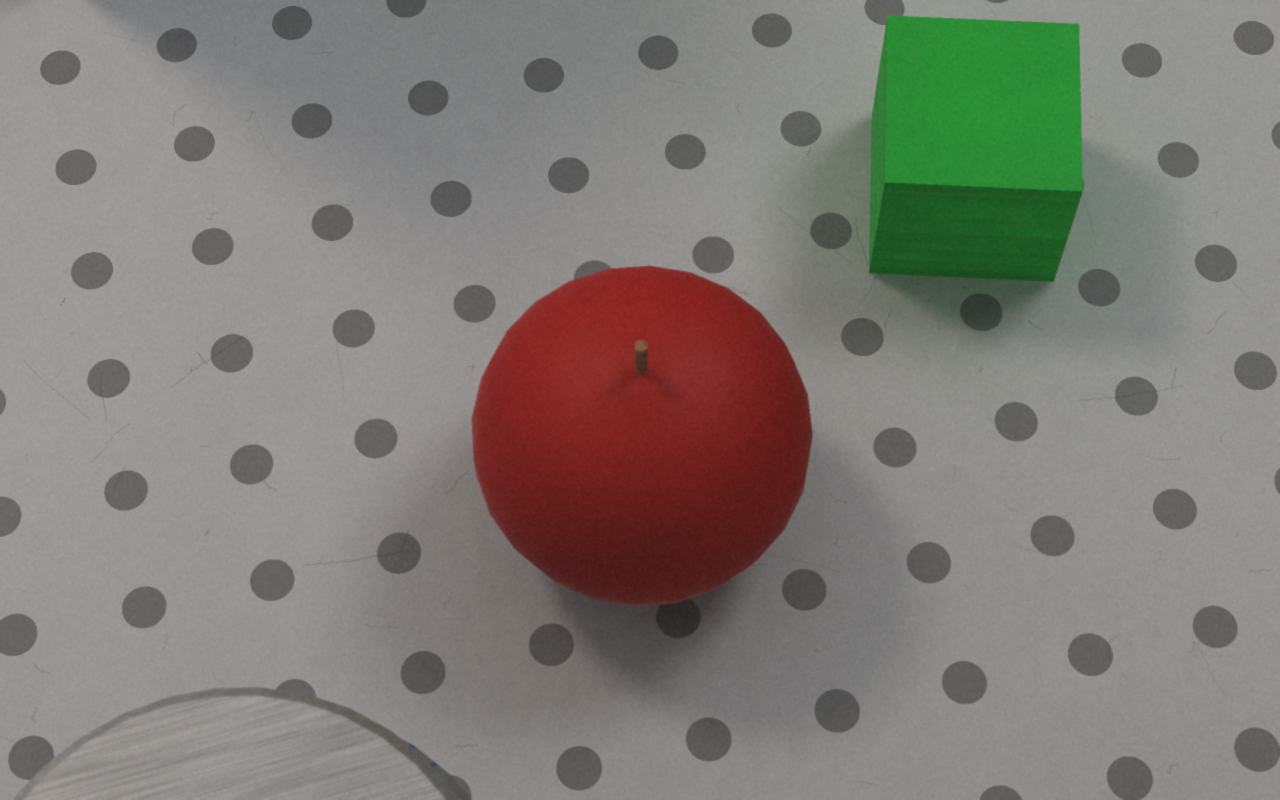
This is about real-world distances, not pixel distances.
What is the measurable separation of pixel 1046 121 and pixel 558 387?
127 millimetres

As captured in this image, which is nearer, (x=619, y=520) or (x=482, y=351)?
(x=619, y=520)

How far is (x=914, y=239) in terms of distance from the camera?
1.812ft

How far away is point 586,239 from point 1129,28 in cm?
14.0

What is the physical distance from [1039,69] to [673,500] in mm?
133

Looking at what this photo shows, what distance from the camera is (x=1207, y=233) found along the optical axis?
0.572 meters

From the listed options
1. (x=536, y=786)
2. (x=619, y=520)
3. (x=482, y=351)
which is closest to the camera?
(x=619, y=520)

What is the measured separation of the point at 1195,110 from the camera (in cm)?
58.6

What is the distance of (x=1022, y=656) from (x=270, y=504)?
16.5 cm

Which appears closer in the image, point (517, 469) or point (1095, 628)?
point (517, 469)

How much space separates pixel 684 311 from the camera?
49.5 centimetres

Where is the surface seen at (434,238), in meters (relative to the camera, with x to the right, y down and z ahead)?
(-0.047, -0.037, 0.572)

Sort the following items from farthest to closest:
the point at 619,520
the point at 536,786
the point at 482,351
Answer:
the point at 482,351, the point at 536,786, the point at 619,520

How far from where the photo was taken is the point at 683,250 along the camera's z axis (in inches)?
22.46

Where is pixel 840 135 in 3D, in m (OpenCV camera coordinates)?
(0.047, -0.061, 0.583)

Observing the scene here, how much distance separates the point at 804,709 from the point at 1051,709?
52 millimetres

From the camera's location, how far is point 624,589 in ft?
1.640

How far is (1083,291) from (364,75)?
6.87 inches

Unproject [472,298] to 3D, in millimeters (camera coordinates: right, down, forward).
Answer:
(-38, -23, 566)

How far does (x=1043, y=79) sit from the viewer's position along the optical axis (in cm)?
54.0

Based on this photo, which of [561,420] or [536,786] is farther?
[536,786]

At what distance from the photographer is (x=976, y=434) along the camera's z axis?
55.1 cm

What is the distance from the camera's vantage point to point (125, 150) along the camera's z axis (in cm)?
58.2
